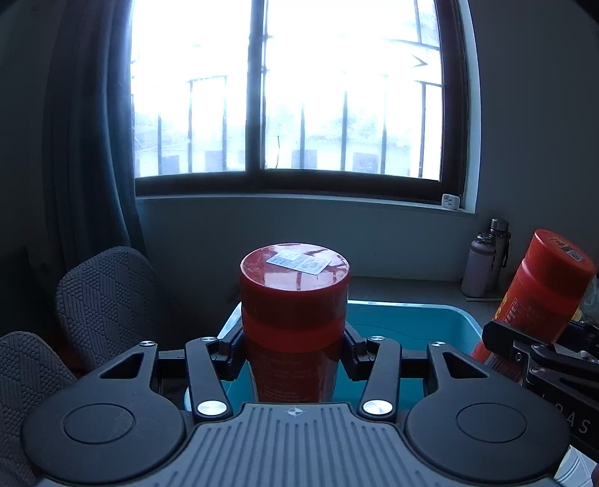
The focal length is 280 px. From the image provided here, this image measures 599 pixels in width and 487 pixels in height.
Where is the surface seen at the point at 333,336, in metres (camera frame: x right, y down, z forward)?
(0.013, 0.031, 0.109)

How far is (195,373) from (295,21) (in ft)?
3.652

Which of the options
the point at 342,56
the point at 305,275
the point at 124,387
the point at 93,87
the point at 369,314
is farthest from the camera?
the point at 342,56

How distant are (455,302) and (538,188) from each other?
1.700ft

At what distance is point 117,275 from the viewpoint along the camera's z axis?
650 millimetres

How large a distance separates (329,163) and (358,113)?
21.2 centimetres

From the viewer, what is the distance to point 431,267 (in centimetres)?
83.8

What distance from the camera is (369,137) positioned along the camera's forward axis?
2.946 ft

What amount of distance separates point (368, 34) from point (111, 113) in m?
0.918

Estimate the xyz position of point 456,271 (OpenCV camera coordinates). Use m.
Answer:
(0.508, 0.038, 0.827)

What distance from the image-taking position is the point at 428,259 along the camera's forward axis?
0.831 metres

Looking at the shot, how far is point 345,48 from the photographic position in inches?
30.63

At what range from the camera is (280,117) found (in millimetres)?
885

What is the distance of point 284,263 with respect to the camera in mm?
111

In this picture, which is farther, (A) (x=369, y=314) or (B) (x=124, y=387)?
(A) (x=369, y=314)

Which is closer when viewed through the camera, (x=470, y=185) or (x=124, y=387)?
(x=124, y=387)

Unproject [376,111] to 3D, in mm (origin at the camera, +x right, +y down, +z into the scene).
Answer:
(263, -516, 859)

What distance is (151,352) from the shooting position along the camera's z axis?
0.275 feet

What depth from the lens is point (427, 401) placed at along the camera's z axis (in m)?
0.060

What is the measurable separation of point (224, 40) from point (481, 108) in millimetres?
918

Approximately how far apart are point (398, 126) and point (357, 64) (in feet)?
0.880

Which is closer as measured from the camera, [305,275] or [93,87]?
[305,275]

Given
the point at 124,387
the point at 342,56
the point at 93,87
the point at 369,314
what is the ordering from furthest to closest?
1. the point at 342,56
2. the point at 93,87
3. the point at 369,314
4. the point at 124,387
